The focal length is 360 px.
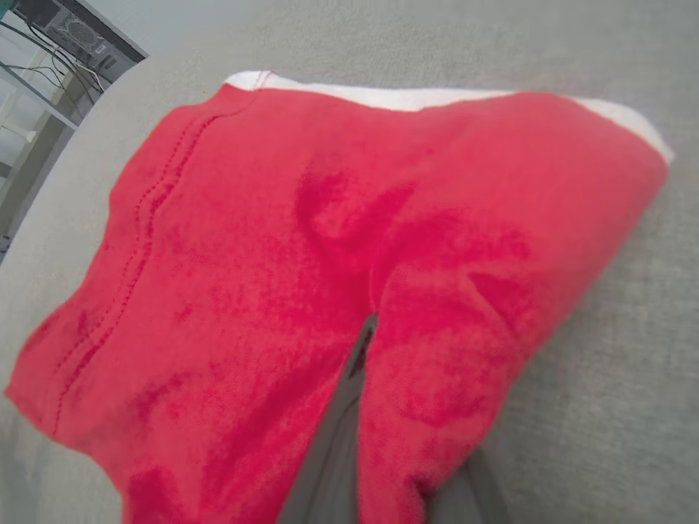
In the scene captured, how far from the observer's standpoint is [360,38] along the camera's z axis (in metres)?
0.192

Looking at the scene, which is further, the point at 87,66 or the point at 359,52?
the point at 87,66

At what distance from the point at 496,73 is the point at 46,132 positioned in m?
1.992

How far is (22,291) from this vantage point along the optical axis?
34.3cm

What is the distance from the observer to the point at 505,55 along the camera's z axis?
129mm

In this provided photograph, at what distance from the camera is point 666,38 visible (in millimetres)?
97

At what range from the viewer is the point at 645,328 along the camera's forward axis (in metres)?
0.073

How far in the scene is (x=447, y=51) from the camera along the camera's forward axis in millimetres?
149

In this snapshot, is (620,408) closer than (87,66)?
Yes

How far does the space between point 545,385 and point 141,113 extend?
15.57 inches

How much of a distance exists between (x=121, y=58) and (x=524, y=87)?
52.72 inches

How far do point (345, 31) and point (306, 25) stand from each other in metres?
0.052

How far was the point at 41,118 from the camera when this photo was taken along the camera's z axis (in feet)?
5.075

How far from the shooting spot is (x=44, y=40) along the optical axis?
1.038 meters

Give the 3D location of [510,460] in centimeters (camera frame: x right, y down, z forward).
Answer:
(3.7, 4.6, 7.9)

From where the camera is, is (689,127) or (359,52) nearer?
(689,127)

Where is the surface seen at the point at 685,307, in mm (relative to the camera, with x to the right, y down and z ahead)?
(74, 10, 70)

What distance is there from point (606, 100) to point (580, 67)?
1.9 cm

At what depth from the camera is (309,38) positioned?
0.228 m

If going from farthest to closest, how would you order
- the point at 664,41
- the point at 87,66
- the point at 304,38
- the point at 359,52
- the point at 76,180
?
the point at 87,66, the point at 76,180, the point at 304,38, the point at 359,52, the point at 664,41

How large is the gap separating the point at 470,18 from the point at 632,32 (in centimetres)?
6.9

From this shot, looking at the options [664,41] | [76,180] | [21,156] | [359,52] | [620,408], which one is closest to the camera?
[620,408]

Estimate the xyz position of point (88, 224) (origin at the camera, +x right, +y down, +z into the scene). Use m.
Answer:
(-0.204, -0.029, 0.299)
